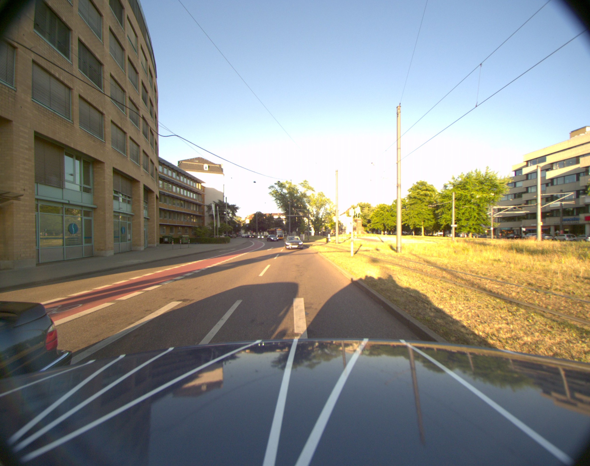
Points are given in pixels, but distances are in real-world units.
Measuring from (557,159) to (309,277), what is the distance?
7956 centimetres

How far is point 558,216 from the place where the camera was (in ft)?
168

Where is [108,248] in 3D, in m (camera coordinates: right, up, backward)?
(-13.78, -0.95, -15.18)

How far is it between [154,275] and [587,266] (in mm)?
19661

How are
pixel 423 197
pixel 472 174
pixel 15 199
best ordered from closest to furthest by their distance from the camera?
pixel 15 199
pixel 472 174
pixel 423 197

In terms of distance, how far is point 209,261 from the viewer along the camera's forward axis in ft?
45.6

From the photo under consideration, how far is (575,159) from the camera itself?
4810cm

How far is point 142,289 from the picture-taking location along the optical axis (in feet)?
22.7

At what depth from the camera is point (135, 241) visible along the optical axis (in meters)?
20.1

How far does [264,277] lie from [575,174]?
79.1 m

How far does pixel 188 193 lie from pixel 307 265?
185ft

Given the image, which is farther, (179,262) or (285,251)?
(285,251)

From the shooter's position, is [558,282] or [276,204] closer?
[558,282]

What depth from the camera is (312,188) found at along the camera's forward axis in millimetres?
71854

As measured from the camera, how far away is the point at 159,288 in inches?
270

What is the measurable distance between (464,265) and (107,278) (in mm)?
16608

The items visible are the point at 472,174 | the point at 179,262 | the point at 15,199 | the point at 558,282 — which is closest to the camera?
the point at 558,282

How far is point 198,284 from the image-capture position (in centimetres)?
733

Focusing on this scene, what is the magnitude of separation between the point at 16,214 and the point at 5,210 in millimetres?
364

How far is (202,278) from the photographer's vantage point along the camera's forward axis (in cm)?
839

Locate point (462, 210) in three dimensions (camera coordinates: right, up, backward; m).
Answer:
(36.94, 5.58, -46.01)

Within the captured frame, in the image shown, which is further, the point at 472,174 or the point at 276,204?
the point at 276,204

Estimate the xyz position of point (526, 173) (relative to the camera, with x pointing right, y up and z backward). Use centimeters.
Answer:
(6887, 1854, -6202)
